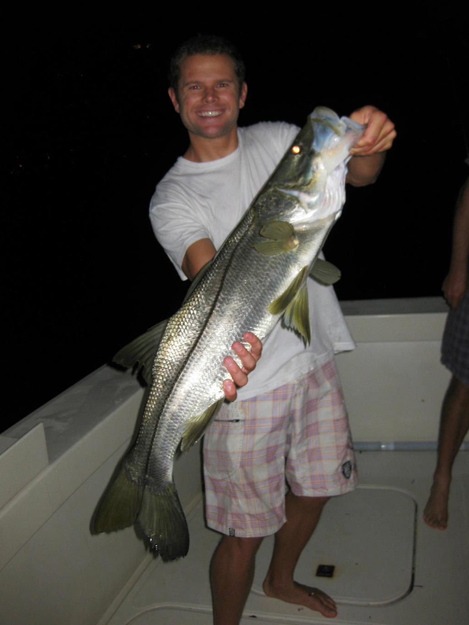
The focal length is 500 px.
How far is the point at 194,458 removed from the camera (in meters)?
3.42

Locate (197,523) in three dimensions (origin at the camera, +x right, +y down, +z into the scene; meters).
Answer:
(-0.24, 1.38, 3.28)

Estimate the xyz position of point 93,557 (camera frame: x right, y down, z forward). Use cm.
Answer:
(-70, 121, 247)

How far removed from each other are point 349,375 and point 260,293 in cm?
204

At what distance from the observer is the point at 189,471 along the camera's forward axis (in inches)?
133

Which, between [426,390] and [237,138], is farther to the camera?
[426,390]

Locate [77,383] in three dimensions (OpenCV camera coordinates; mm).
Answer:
(-928, 424, 2967)

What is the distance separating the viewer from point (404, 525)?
299cm

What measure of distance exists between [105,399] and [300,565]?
4.79 feet

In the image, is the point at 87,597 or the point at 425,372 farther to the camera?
the point at 425,372

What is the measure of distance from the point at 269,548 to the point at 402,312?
1796 millimetres

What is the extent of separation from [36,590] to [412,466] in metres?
2.50

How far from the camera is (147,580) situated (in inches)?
112

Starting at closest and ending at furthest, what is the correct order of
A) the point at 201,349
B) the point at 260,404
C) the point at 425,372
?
the point at 201,349
the point at 260,404
the point at 425,372

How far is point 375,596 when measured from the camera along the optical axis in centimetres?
255

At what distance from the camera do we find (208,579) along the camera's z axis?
2835 mm

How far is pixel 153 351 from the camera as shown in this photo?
204cm

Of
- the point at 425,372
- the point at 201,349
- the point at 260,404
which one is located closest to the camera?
the point at 201,349

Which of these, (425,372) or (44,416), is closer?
(44,416)

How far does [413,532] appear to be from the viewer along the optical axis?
2922 millimetres

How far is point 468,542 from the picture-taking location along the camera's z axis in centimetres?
276

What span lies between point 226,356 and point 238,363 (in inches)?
2.2

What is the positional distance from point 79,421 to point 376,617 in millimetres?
1739
